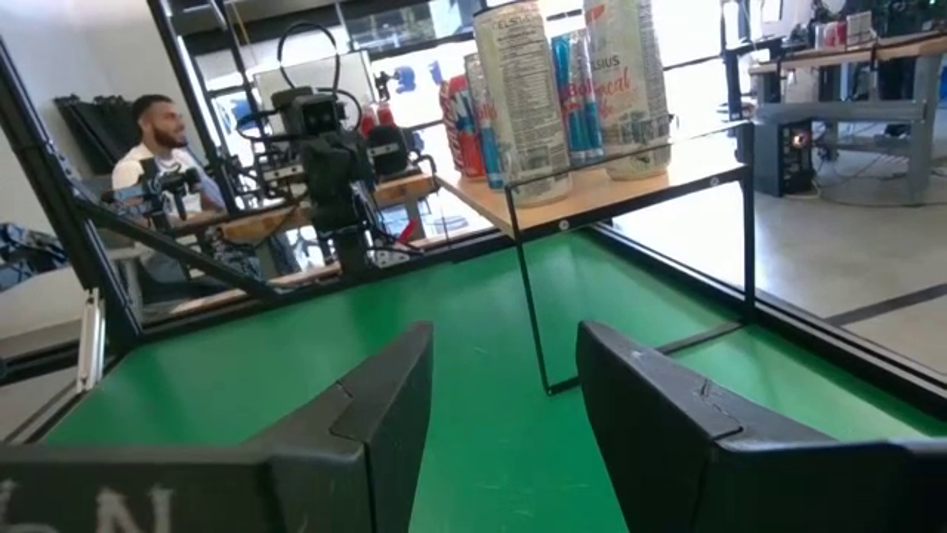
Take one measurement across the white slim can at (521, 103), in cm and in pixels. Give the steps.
Real size: about 5.4 cm
Edge pixels: (495, 109), (556, 97)
Apparent size = sqrt((556 - 495)^2 + (109 - 97)^2) = 62 px
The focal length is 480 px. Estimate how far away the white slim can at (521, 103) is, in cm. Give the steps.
Distance = focal length * real size / apparent size = 480 * 5.4 / 62 = 41.8 cm
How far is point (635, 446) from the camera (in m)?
0.078
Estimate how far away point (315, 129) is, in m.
0.606
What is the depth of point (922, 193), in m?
2.717
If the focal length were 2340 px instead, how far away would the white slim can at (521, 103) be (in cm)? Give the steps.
Distance = focal length * real size / apparent size = 2340 * 5.4 / 62 = 203.8 cm
